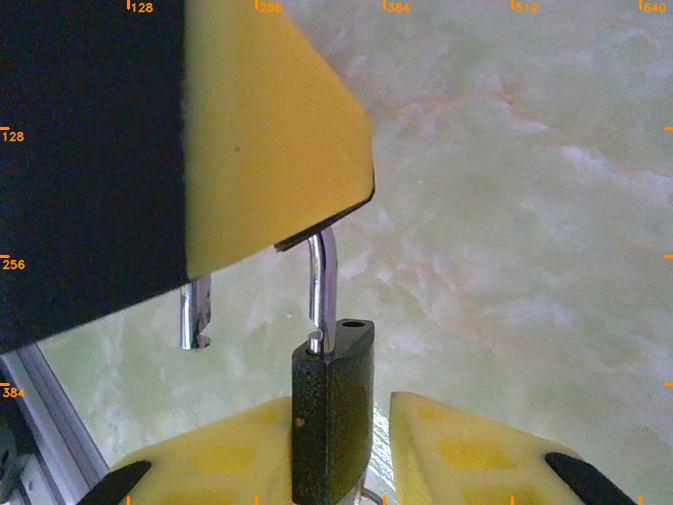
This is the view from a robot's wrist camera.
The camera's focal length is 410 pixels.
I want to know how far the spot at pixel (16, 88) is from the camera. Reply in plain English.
Relative to the camera, the spot at pixel (16, 88) sits at a depth of 1.4 in.
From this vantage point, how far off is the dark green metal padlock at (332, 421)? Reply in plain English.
From where the picture was taken, the dark green metal padlock at (332, 421) is about 2.9 in away.
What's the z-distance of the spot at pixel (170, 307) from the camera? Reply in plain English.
The spot at pixel (170, 307) lies at roughly 9.1 in from the camera.
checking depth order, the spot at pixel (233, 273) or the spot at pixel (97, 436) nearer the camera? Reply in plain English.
Between the spot at pixel (233, 273) and the spot at pixel (97, 436), the lens is nearest to the spot at pixel (233, 273).
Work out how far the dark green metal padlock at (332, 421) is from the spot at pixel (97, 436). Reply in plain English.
The spot at pixel (97, 436) lies at a distance from the dark green metal padlock at (332, 421) of about 9.6 in.
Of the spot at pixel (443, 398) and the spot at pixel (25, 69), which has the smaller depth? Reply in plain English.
When the spot at pixel (443, 398) and the spot at pixel (25, 69) are compared by distance to the camera, the closer is the spot at pixel (25, 69).
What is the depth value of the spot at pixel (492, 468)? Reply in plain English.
The spot at pixel (492, 468) appears at a camera distance of 2.5 in.
